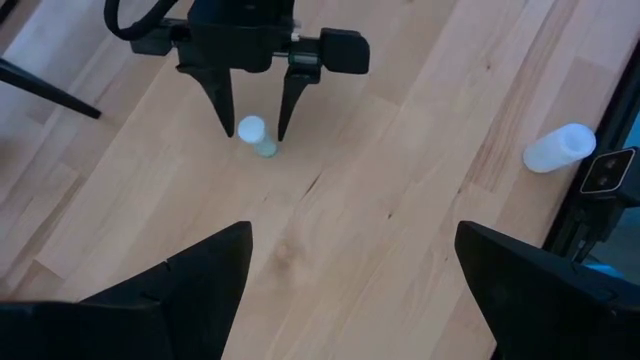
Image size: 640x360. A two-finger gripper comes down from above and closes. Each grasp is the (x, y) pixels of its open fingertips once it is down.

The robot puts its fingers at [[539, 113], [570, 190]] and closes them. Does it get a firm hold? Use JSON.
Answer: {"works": true}

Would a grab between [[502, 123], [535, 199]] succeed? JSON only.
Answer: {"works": false, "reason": "misses"}

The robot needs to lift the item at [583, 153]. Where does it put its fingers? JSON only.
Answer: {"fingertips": [[540, 126], [572, 175]]}

